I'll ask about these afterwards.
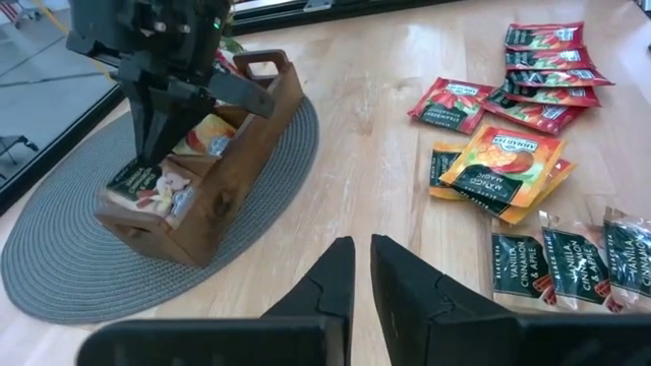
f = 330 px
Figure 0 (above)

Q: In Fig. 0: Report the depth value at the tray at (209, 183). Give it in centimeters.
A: 27.4 cm
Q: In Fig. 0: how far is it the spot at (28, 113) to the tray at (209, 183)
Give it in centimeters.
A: 382.4 cm
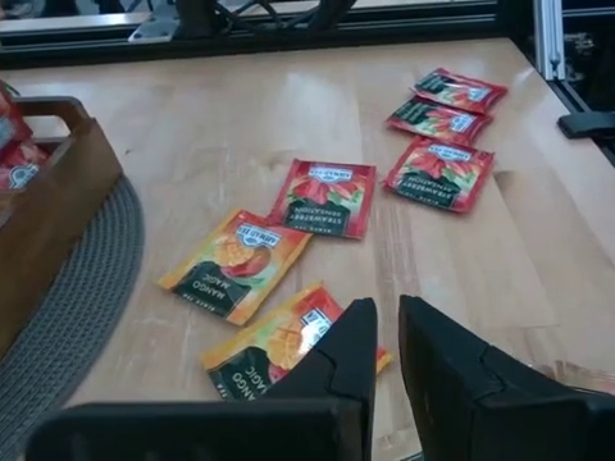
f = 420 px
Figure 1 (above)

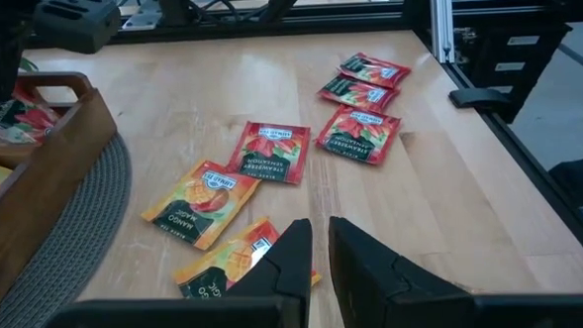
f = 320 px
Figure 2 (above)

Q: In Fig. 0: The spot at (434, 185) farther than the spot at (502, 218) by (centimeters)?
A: 4.1 cm
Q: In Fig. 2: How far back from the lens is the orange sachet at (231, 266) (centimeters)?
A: 21.2 cm
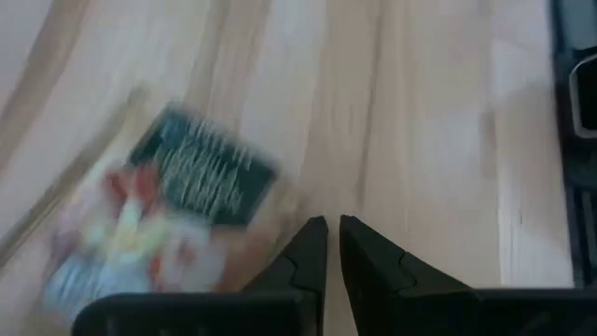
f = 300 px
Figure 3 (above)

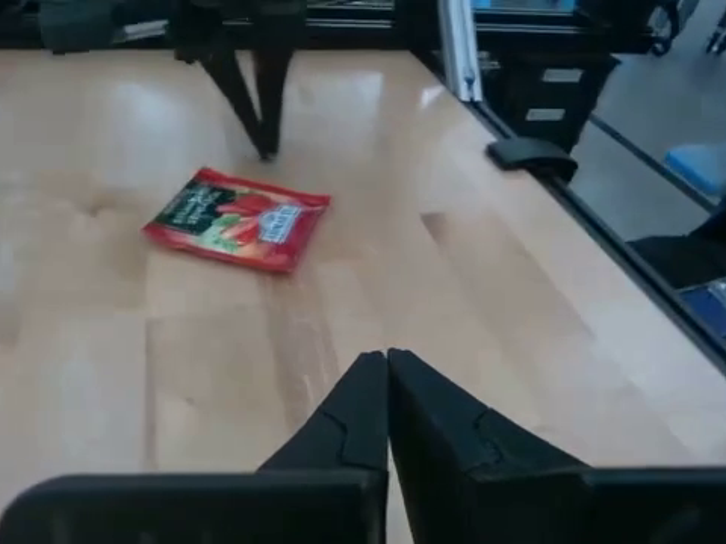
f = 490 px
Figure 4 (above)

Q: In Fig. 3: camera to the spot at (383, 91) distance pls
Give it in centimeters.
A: 11.6 cm
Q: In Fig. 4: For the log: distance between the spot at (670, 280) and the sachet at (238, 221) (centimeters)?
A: 55.4 cm
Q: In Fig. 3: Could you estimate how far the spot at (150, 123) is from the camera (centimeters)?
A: 9.7 cm
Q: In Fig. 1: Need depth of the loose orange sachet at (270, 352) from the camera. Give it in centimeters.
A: 21.2 cm
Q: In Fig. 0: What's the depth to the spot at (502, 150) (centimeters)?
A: 25.6 cm
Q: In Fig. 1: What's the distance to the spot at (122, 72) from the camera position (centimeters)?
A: 49.2 cm
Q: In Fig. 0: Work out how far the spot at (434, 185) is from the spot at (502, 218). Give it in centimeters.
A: 5.8 cm
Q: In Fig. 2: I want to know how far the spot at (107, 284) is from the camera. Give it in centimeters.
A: 20.8 cm
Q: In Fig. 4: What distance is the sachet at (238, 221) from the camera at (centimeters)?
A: 24.6 cm
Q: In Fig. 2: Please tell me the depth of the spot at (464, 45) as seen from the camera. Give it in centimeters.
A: 51.7 cm
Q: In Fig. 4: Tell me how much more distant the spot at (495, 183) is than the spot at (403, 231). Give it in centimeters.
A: 4.8 cm
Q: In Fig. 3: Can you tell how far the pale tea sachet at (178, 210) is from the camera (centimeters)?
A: 9.6 cm
